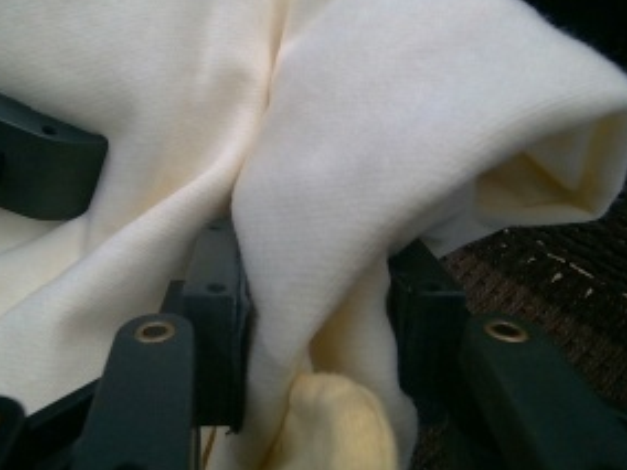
the spot at pixel (x=246, y=89) compared to the spot at pixel (x=354, y=241), nearer: the spot at pixel (x=354, y=241)
the spot at pixel (x=383, y=226) camera depth: 76 mm
the spot at pixel (x=363, y=71) vs the spot at pixel (x=67, y=411) depth delta: 28 mm
the spot at pixel (x=299, y=265) camera range: 78 mm
depth to the spot at pixel (x=416, y=303): 78 mm
the spot at pixel (x=299, y=265) distance from the spot at pixel (x=363, y=71): 39 mm
